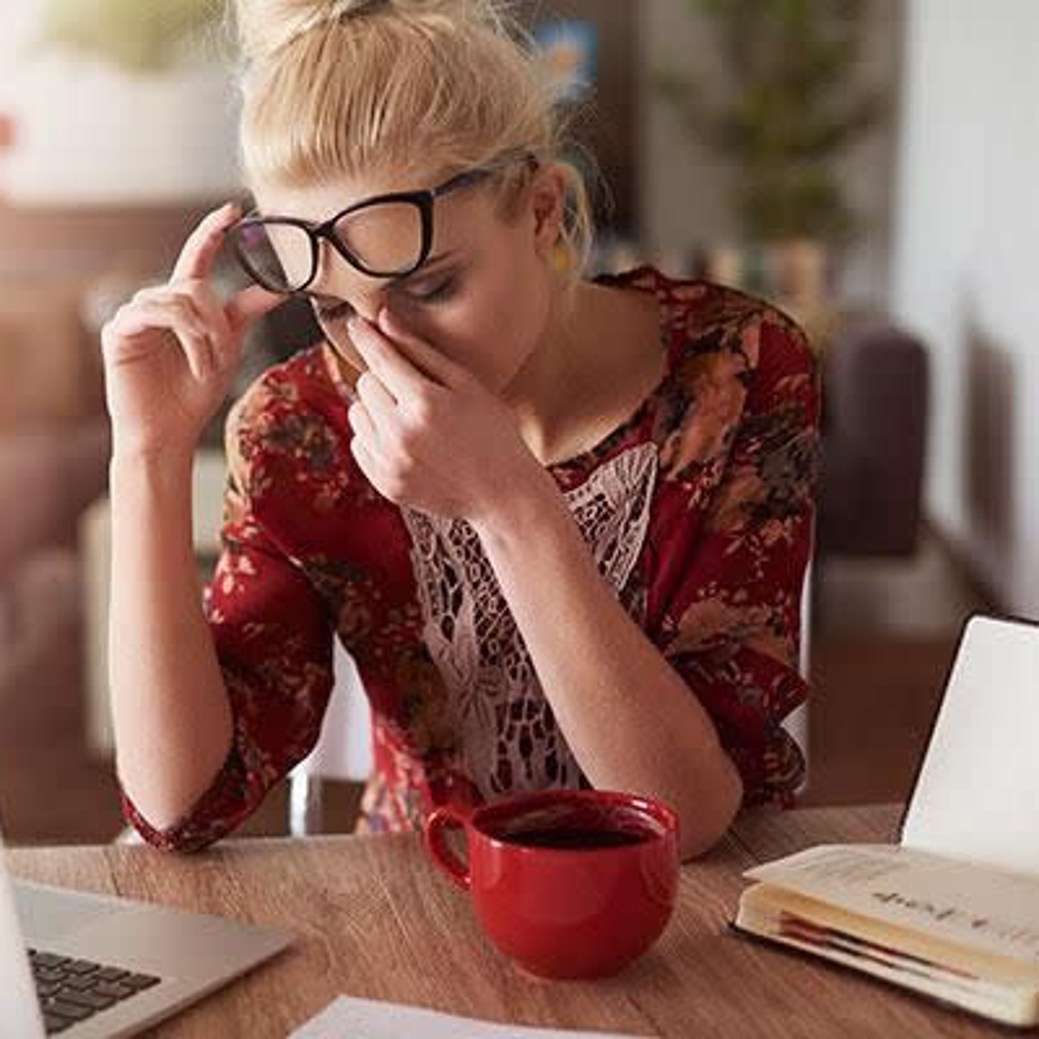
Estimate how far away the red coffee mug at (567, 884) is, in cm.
103.7
